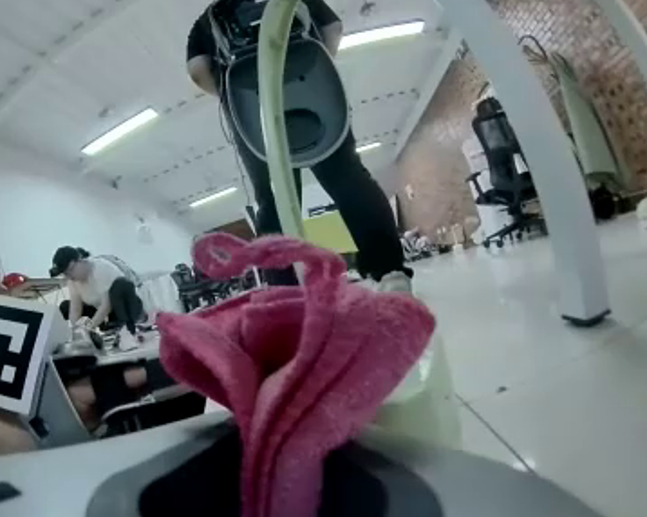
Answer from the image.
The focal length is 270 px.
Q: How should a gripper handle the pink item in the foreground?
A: Pinch a fold gently and lift.
Q: Can you tell how far pixel 333,373 is from the camera?
A: 0.07 m.
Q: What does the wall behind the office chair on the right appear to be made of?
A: The wall appears to be made of brick.
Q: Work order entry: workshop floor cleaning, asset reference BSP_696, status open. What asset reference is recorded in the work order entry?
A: BSP_696
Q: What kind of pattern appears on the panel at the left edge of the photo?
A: It bears a blocky black and white pattern resembling a fiducial marker.
